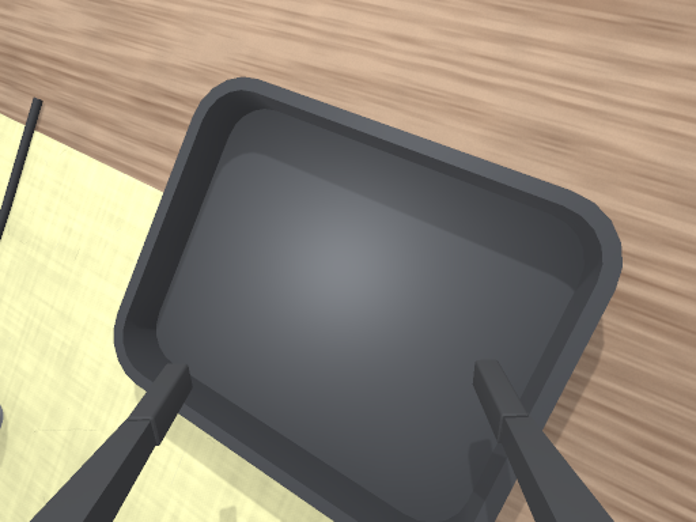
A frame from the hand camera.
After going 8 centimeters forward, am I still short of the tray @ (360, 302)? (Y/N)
N
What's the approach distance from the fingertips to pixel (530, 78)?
7.4 centimeters
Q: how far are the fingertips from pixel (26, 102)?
29.0 centimeters
